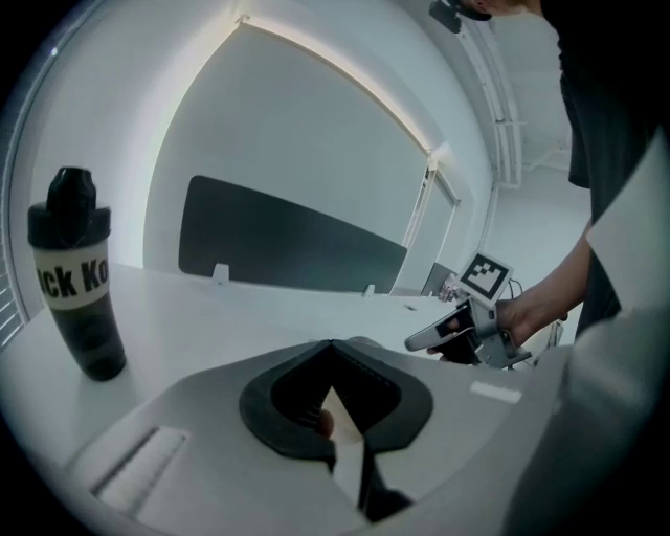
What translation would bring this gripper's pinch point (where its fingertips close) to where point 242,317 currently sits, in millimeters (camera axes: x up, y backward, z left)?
(-52, -176, 193)

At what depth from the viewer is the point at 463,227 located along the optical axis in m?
1.34

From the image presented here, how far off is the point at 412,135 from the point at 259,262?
1.12 metres

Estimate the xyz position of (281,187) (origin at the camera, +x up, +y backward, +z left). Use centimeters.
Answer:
(28.6, -53.1, 19.3)

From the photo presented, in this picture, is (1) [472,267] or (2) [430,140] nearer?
(1) [472,267]

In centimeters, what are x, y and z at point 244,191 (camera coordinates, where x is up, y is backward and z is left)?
(17.4, -32.0, 20.8)

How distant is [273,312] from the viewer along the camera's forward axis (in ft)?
1.13

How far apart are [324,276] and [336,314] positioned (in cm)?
14.0

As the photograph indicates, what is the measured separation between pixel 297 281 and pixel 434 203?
4.244 feet

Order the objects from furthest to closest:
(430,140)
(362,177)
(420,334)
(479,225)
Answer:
1. (479,225)
2. (430,140)
3. (362,177)
4. (420,334)

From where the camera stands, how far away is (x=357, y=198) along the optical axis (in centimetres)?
71.6

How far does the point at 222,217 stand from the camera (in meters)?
0.32

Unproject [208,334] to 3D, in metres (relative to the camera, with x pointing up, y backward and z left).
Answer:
(-0.115, -0.212, 0.208)

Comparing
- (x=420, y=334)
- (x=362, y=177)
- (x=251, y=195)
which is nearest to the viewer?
(x=420, y=334)

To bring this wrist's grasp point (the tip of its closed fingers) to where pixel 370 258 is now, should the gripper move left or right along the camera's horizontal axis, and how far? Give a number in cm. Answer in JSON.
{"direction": "right", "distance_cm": 12.9}

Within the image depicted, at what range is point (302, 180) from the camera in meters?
0.56

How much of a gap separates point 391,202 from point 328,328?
0.78 m

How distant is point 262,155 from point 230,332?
0.55m

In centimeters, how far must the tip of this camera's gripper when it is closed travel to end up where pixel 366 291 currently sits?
54.8

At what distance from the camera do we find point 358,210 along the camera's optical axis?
2.446 ft

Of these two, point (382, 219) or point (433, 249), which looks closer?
point (382, 219)

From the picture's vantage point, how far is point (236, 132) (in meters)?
0.38

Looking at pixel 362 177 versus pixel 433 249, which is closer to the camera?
pixel 362 177

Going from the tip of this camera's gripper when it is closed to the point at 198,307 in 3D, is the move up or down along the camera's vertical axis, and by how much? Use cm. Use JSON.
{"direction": "down", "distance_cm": 3.0}

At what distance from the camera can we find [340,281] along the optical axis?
22.21 inches

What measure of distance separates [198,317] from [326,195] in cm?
60.1

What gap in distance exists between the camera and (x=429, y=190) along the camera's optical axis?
3.407 feet
